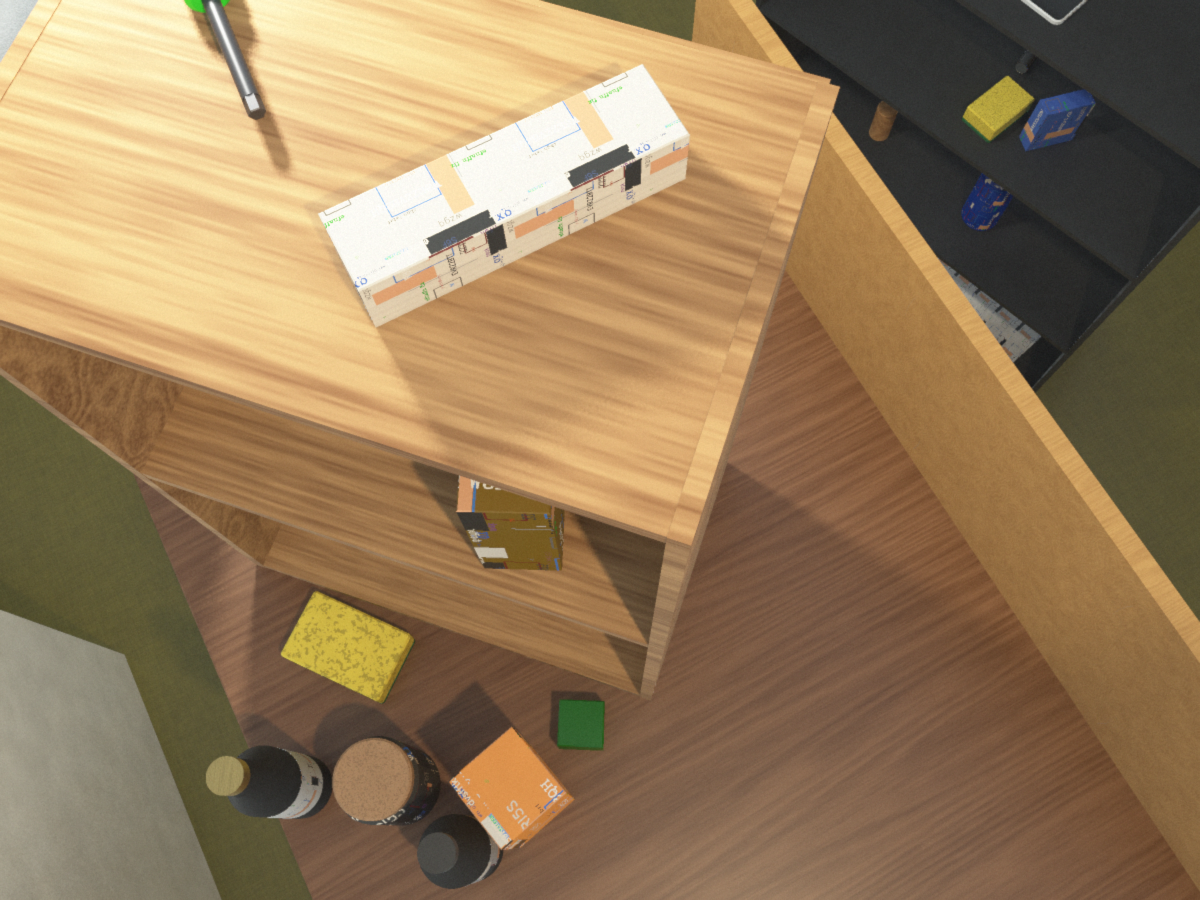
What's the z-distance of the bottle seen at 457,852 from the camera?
872 mm
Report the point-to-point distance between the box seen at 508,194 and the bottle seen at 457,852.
557 mm
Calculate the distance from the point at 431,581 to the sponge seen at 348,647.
106 mm
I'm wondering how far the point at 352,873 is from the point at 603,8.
1930 mm
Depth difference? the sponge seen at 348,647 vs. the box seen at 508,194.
583 mm
